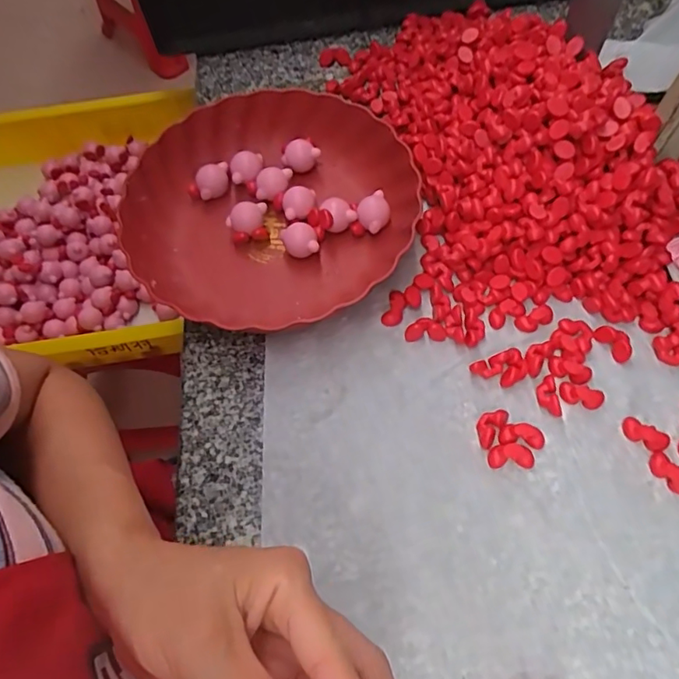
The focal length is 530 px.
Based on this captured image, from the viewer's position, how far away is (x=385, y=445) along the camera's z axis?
0.385 m

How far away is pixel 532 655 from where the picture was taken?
0.328 meters

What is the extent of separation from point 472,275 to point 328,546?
9.57 inches

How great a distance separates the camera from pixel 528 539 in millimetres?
357

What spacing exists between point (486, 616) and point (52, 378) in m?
0.323

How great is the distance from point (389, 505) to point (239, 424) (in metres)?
0.127

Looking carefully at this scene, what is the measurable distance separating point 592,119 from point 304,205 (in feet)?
0.783

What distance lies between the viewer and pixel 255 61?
0.571m

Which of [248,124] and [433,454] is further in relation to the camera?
[248,124]

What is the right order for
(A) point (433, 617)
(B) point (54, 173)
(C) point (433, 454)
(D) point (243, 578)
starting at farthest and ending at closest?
(B) point (54, 173) → (C) point (433, 454) → (A) point (433, 617) → (D) point (243, 578)

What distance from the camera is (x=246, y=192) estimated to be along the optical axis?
49.1 centimetres

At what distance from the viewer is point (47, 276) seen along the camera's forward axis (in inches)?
28.32

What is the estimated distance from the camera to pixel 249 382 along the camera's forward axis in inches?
16.38

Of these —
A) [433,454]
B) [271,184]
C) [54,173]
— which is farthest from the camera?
[54,173]

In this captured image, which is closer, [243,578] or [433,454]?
[243,578]

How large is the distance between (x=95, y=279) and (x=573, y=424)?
61.1 cm

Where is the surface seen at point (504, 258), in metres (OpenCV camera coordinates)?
(0.136, -0.067, 0.433)

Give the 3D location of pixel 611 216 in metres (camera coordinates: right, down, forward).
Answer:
(0.210, -0.094, 0.407)

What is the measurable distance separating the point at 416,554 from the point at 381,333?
0.552 feet

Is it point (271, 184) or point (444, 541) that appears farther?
point (271, 184)

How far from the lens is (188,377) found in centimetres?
42.1

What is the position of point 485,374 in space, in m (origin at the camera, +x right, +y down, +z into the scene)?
(0.111, 0.027, 0.402)

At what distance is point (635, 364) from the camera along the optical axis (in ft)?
1.336
